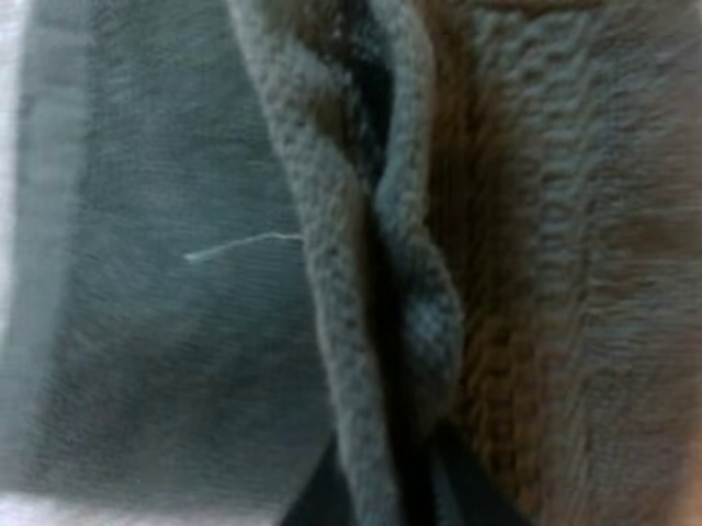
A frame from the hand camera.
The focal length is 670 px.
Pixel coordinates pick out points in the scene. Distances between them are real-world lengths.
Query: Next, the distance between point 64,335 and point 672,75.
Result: Roughly 13.5 cm.
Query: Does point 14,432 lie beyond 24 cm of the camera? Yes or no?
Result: No.
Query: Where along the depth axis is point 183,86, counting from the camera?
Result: Roughly 13.9 cm.
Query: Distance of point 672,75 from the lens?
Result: Roughly 12.9 cm.
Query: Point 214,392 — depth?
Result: Roughly 14.2 cm.
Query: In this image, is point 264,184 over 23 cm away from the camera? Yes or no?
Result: No.
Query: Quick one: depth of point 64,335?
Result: Roughly 14.6 cm.
